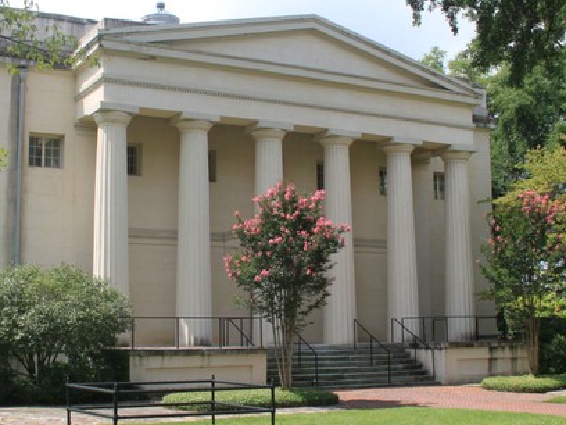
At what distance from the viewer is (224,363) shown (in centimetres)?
2404

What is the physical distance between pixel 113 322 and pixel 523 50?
11.8 metres

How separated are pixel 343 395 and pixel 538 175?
39.3 feet

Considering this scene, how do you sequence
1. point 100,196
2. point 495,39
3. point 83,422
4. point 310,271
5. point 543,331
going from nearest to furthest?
point 495,39, point 83,422, point 310,271, point 100,196, point 543,331

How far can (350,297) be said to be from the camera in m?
28.5

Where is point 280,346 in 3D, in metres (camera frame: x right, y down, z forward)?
(-0.06, 3.44, 24.08)

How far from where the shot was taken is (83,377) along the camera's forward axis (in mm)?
21838

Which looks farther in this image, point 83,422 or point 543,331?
point 543,331

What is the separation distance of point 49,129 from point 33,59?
15949 mm

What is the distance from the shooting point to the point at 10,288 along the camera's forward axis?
21.2m

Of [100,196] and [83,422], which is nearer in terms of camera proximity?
[83,422]

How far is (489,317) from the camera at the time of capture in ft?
109

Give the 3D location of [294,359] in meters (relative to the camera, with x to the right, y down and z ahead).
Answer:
(0.32, 4.11, 26.29)

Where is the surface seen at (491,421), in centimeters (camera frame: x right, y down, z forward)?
(371, 371, 1682)

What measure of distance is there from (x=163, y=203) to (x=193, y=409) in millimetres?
10727

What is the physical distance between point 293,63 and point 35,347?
12.5 m

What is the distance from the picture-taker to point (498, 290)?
27.2 meters

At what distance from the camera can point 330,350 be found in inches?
1072

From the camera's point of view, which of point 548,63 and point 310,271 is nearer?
point 548,63

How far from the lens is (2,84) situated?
87.1 feet

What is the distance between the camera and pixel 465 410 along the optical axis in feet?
63.0

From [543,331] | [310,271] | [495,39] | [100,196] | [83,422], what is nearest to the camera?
[495,39]

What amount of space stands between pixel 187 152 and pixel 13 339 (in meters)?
8.15
